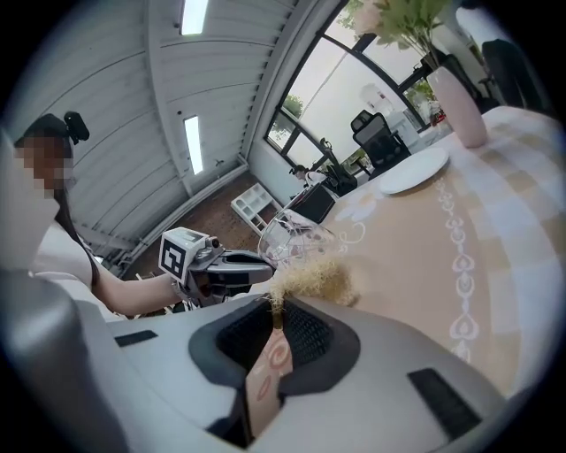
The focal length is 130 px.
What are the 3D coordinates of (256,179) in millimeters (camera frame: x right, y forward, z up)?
(-711, 3890, 1527)

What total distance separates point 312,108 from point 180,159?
8.531 feet

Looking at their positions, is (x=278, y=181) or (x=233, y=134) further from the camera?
(x=278, y=181)

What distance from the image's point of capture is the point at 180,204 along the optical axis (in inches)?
117.55

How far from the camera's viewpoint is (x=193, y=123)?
126.1 cm

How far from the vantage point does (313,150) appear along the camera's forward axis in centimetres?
258.9

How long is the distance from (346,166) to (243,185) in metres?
2.730

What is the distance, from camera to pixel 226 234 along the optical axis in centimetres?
324.6

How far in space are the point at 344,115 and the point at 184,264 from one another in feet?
9.220

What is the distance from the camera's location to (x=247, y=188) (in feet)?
12.166

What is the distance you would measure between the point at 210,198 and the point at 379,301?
12.570 ft

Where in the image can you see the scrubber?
(309,281)

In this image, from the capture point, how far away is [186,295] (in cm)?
19.1

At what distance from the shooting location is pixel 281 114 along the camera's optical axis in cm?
235.3

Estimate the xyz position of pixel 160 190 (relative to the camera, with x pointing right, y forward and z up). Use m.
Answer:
(-2.355, 2.074, 0.766)

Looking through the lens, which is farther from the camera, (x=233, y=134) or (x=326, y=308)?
(x=233, y=134)

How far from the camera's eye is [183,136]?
1607 millimetres

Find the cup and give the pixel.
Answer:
(296,236)

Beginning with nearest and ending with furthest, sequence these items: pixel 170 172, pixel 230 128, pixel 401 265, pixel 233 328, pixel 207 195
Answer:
pixel 233 328
pixel 401 265
pixel 170 172
pixel 230 128
pixel 207 195
